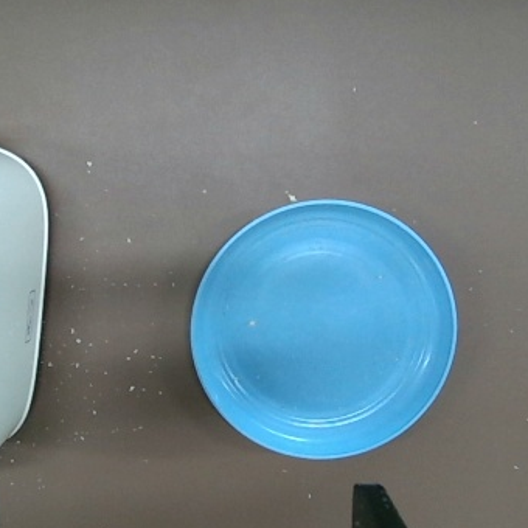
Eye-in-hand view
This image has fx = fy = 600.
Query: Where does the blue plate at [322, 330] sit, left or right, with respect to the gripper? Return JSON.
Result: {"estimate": "right"}
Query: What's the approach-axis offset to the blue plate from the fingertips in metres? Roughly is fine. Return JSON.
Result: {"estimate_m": 0.30}
